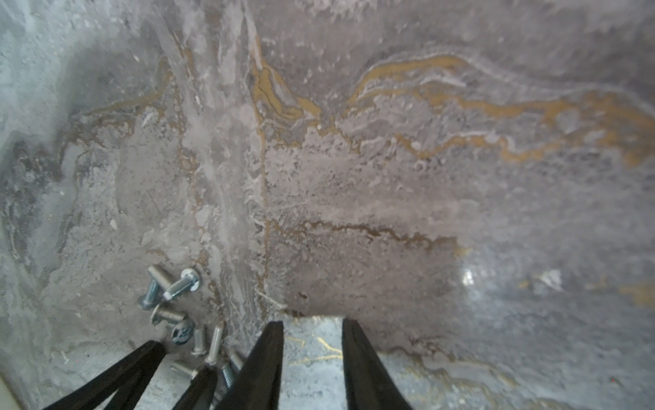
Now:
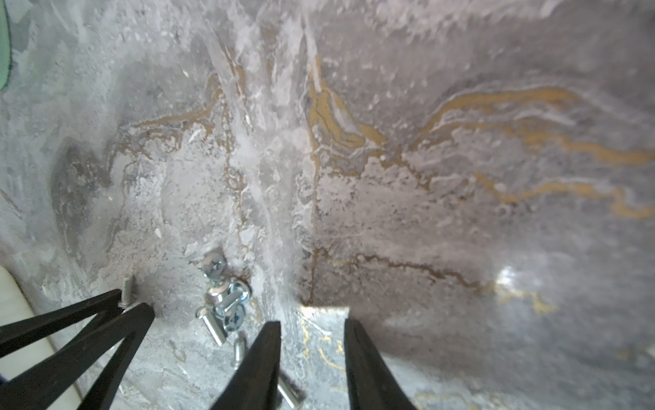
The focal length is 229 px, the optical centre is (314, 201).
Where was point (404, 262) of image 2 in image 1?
[345, 224]
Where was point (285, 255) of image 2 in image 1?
[239, 231]
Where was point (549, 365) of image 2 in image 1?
[469, 304]
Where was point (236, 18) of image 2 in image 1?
[182, 3]
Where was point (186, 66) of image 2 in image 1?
[137, 51]
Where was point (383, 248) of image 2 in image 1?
[326, 213]
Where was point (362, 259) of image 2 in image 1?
[308, 226]
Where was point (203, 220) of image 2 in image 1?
[159, 205]
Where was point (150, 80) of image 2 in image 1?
[101, 66]
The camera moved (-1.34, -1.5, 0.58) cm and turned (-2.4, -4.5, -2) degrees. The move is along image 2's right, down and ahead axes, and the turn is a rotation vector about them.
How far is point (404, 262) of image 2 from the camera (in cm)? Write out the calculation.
Match in image 1: (345, 224)
Lens distortion: small
With the camera's turn undone = (345, 224) rotated by (2.4, 4.5, 2) degrees = (363, 216)
Disparity in y = 216 − 262 = -46 px
Pixels from centre = 216 − 201 = 15 px
Depth = (focal length × move down − pixels from centre × move ahead) ÷ disparity = (229 × (-1.5) − 15 × 0.58) ÷ (-46) = (-343.5 − 8.7) ÷ (-46) = -352.2 ÷ (-46) = 7.7 cm
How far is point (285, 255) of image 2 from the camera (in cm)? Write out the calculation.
Match in image 1: (239, 231)
Lens distortion: small
With the camera's turn undone = (239, 231) rotated by (2.4, 4.5, 2) degrees = (258, 218)
Disparity in y = 218 − 255 = -37 px
Pixels from centre = 218 − 201 = 17 px
Depth = (focal length × move down − pixels from centre × move ahead) ÷ disparity = (229 × (-1.5) − 17 × 0.58) ÷ (-37) = (-343.5 − 9.86) ÷ (-37) = -353.36 ÷ (-37) = 9.6 cm
